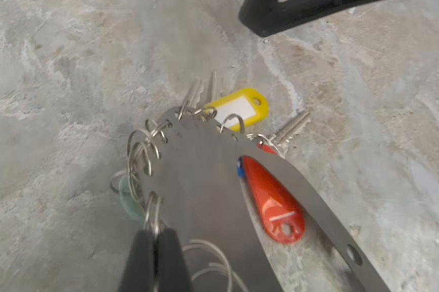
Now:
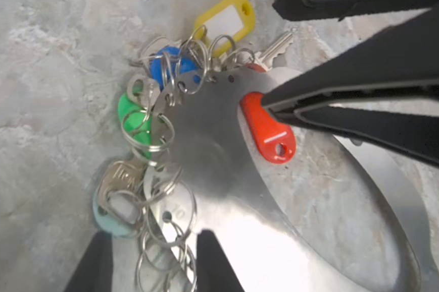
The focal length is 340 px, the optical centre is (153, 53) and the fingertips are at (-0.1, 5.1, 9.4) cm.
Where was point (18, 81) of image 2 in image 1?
[73, 164]
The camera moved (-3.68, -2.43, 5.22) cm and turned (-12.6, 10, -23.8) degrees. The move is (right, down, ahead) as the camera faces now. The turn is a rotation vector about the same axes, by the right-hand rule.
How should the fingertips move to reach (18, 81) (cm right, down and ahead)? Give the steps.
Same point in image 1: (73, 164)
Lens distortion: small, but non-square pixels can throw off triangulation
Depth ≈ 14.3 cm
Right of the camera = (x - centre x) · depth / focal length = (18 - 153) · 14.3 / 340 = -5.7 cm
Down from the camera = (y - centre y) · depth / focal length = (81 - 53) · 14.3 / 340 = 1.2 cm
Offset = (right, down, depth) - fingertips = (-5.7, 1.2, 14.3) - (-0.1, 5.1, 9.4) = (-5.6, -3.9, 4.9) cm
Between the fingers? no
